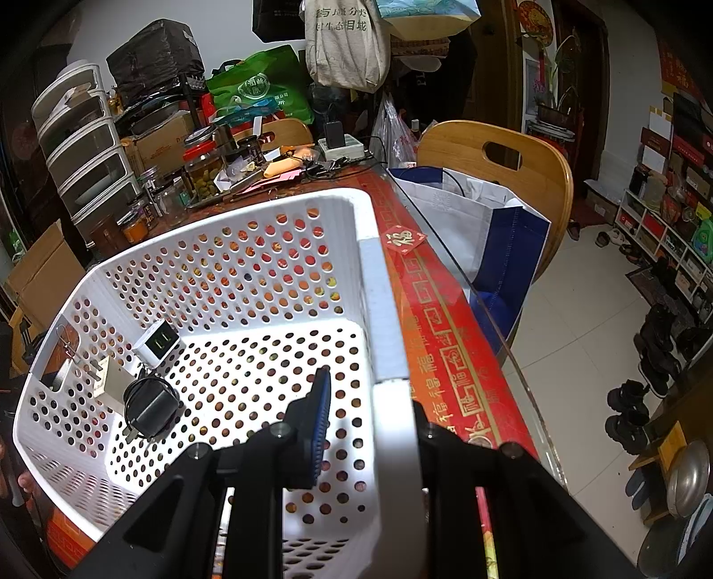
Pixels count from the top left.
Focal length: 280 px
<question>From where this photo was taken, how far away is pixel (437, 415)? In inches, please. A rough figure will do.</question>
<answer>~8 inches</answer>
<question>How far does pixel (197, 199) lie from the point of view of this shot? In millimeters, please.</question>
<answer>~582 millimeters</answer>
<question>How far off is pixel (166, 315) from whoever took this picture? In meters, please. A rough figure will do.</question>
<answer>~0.25 meters</answer>
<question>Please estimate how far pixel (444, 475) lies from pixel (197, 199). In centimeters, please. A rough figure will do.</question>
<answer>~74 centimeters</answer>
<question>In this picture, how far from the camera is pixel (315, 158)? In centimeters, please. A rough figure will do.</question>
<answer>~59 centimeters</answer>
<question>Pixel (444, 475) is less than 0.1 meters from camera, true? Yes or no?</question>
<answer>yes</answer>
